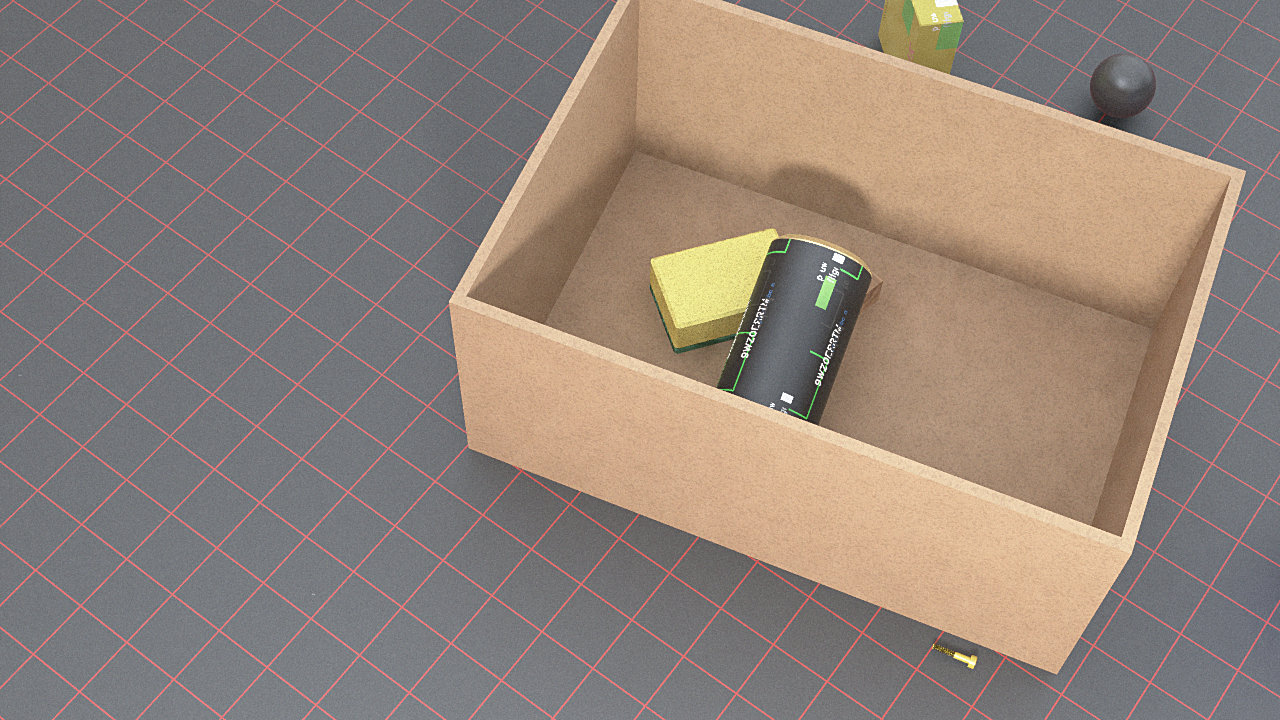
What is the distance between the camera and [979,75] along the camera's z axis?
50.06 inches

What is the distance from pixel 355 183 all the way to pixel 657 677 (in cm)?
40.6

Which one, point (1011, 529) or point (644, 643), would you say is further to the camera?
point (644, 643)

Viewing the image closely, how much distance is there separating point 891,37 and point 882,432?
304 mm

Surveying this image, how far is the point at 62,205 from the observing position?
119.9 centimetres

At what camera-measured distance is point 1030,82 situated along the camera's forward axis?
4.164 feet

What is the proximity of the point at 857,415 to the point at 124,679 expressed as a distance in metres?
0.47

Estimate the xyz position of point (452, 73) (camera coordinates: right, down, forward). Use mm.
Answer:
(-133, -203, 1263)

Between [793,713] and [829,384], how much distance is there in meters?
0.20

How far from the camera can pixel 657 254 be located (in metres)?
1.18

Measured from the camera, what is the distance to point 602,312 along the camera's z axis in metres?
1.16

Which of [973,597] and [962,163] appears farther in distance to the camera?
[962,163]

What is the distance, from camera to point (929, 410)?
1.13 meters

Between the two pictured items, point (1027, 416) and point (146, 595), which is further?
point (1027, 416)

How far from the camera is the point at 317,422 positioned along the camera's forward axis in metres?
1.12

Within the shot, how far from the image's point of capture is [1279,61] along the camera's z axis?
1.28 meters

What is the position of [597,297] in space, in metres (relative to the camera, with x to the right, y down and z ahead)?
(-0.028, -0.041, 1.166)
